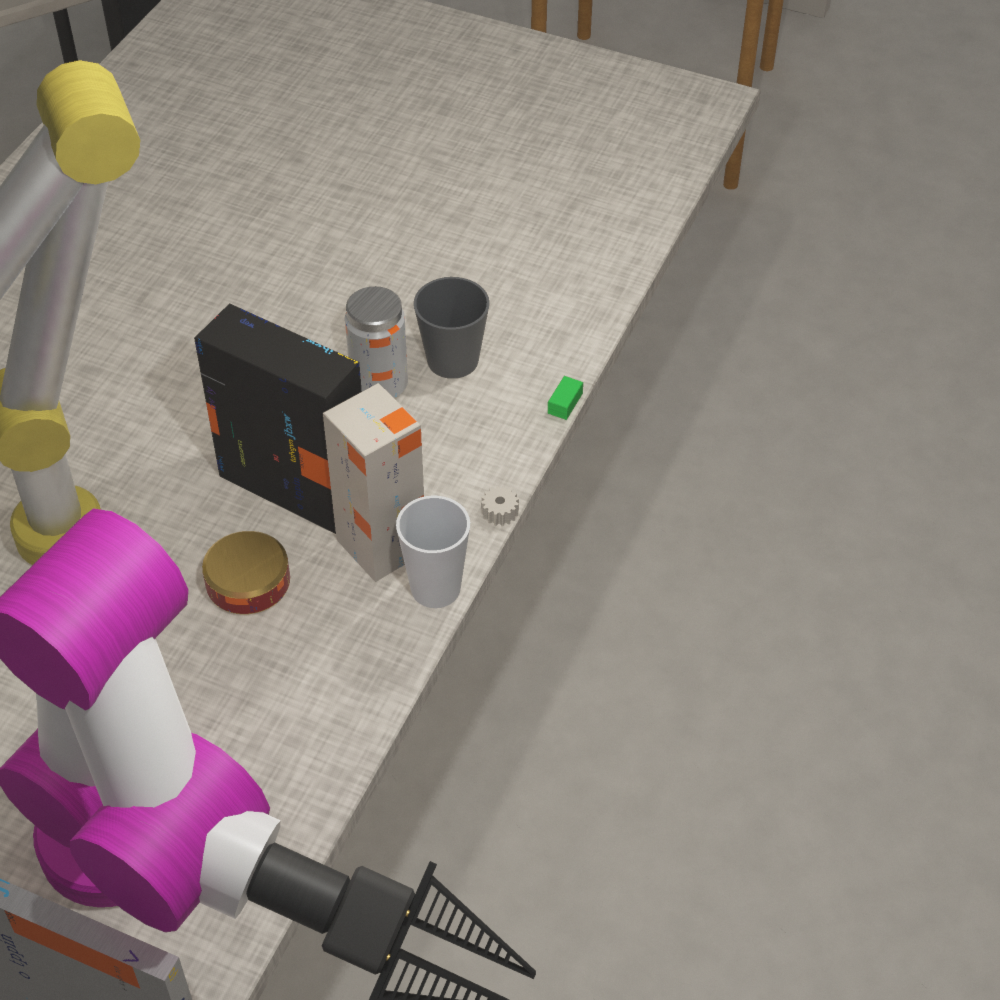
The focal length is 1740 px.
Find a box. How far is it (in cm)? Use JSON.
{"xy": [273, 409], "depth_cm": 170.0}
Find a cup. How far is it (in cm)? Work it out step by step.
Position in the image: (451, 312)
Edge pixels: (437, 374), (456, 277)
Span in pixels = sqrt((456 - 437)^2 + (374 - 277)^2) = 99 px
True span: about 10.9 cm
Distance = focal length * true span / span in pixels = 1740 * 10.9 / 99 = 191.6 cm
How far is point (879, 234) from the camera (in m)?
3.19
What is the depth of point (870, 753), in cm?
248.5
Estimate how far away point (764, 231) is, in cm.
319.9
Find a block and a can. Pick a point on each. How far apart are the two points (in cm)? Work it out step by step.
Block: pixel (565, 397), depth: about 189.7 cm
Can: pixel (246, 572), depth: about 172.3 cm
Gap in the image plane: about 37.0 cm
Depth gap = 189.7 - 172.3 = 17.4 cm
Straight-line distance = sqrt(gap in the image plane^2 + depth gap^2) = sqrt(37.0^2 + 17.4^2) = 40.9 cm
